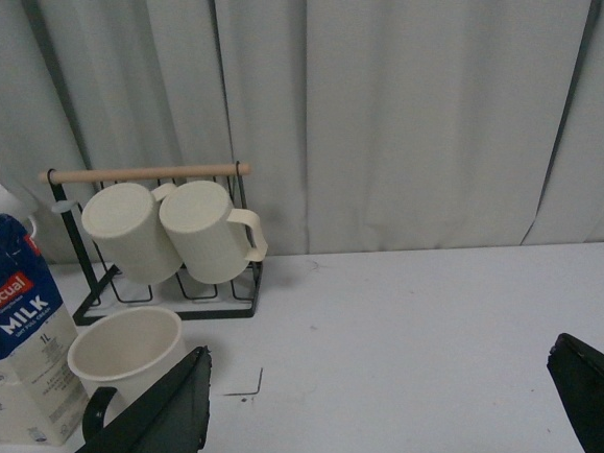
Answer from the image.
Prompt: is the cup at column 204, row 227 thinner than 38 mm across
(Y/N)
Response: N.

Prompt: What's the distance from my viewpoint to the cup at column 204, row 227?
Response: 422 mm.

